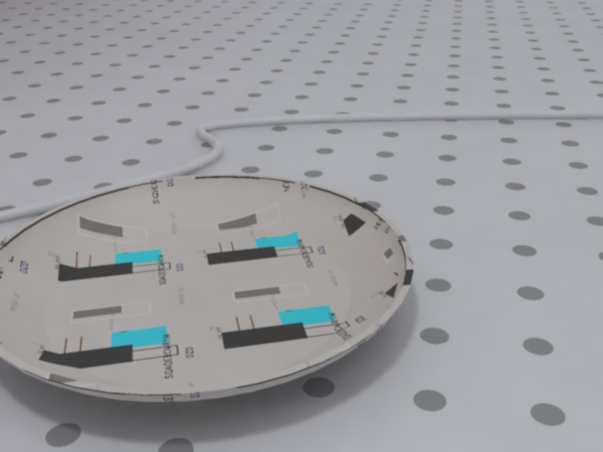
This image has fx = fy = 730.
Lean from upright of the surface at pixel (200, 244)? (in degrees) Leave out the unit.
90
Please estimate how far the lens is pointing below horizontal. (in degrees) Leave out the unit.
26
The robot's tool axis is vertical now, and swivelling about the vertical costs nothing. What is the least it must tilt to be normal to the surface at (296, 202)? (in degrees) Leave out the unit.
40
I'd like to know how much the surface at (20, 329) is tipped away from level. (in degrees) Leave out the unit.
33
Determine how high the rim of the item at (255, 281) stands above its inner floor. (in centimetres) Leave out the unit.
1.6
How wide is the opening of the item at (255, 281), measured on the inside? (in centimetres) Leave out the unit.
14.9
